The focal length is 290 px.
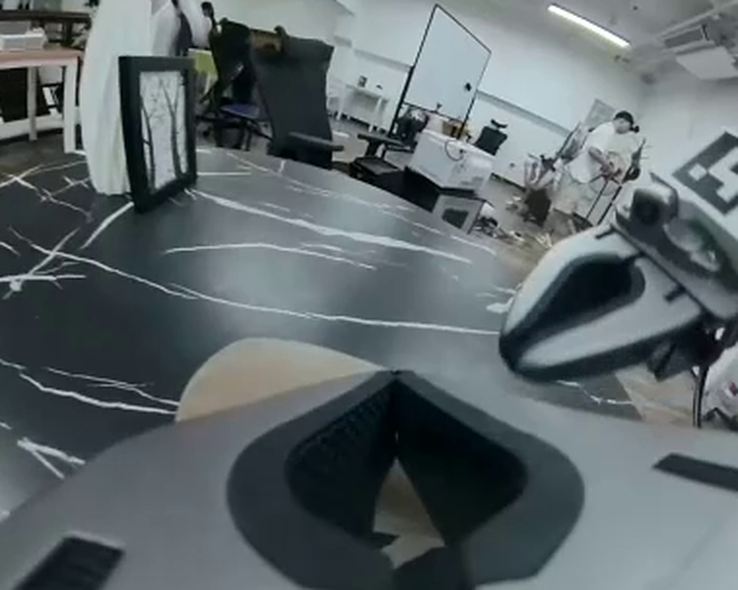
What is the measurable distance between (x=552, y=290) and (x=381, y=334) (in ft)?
0.46

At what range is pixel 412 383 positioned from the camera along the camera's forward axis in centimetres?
10.8

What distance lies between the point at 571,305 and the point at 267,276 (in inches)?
9.60

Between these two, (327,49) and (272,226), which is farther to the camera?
(327,49)

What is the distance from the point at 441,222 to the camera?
48.8cm

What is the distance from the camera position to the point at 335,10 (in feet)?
12.24

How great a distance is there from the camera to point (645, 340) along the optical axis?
11.0 cm

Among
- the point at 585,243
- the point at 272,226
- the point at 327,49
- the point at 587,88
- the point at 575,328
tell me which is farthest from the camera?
the point at 587,88

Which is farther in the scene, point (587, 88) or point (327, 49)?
point (587, 88)

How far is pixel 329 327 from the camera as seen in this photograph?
240 mm

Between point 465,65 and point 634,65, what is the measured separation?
396.7 centimetres

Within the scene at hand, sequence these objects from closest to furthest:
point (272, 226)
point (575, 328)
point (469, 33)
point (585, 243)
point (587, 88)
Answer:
point (575, 328) → point (585, 243) → point (272, 226) → point (469, 33) → point (587, 88)

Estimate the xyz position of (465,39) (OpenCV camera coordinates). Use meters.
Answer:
(0.918, -2.425, 2.048)

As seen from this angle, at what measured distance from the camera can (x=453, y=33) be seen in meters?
1.91

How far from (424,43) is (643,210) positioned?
8.674 feet

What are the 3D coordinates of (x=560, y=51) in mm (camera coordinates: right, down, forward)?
(3263, -3990, 3253)

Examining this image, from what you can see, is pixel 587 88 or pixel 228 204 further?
pixel 587 88

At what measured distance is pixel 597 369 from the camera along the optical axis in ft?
0.41

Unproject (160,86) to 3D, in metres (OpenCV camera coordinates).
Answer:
(-0.221, -0.200, 0.217)

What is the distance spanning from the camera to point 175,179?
0.982ft

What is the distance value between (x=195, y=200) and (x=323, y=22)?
5938mm

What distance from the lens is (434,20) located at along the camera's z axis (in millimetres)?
1697

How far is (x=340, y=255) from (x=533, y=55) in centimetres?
576.4
